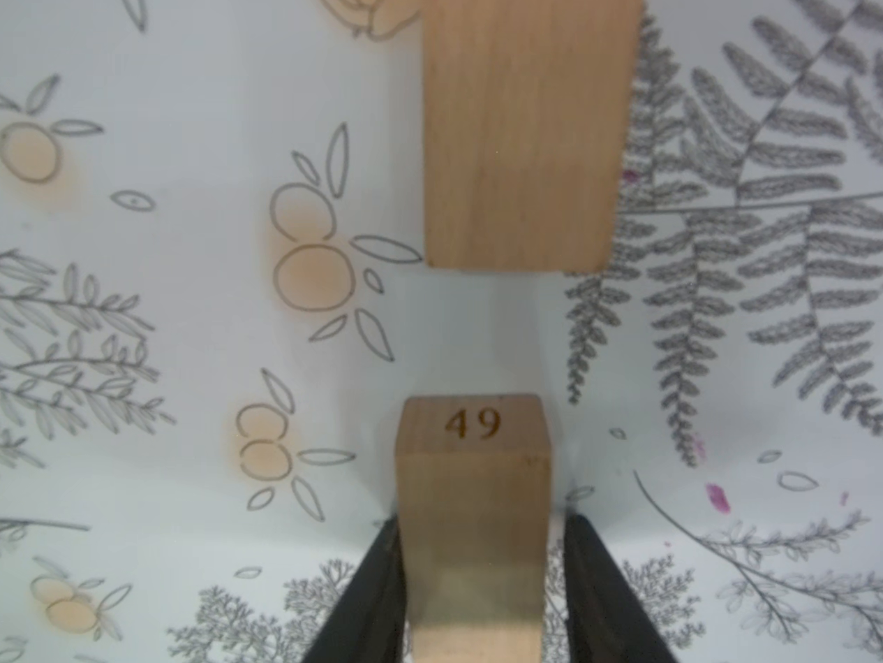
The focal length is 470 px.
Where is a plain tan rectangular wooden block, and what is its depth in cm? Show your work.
Position in the image: (475, 444)
Edges: (401, 542), (546, 542)
Span in pixels = 546 - 401 = 145 px
Actual span: about 2.4 cm
Depth = focal length * actual span / span in pixels = 470 * 2.4 / 145 = 7.8 cm
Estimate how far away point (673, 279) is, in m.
0.079
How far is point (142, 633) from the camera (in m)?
0.104
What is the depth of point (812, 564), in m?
0.104
